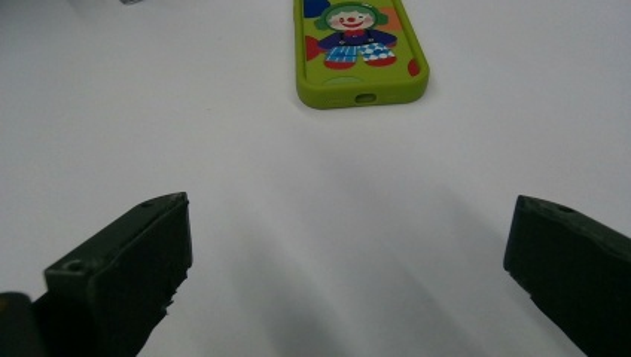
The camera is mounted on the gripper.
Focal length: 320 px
What distance separates the green phone case at <359, 46> from the camera? [cm]
19.7

Who's closer to the camera, the surface at <570, 280> or the surface at <183, 40>?
surface at <570, 280>

At what distance from the camera does the surface at <104, 125> appear? [cm]
19.0

the depth at the surface at <438, 84>? [cm]
18.8

Please determine how far apart the surface at <438, 84> and the green phone case at <359, 46> are. [cm]
5.2

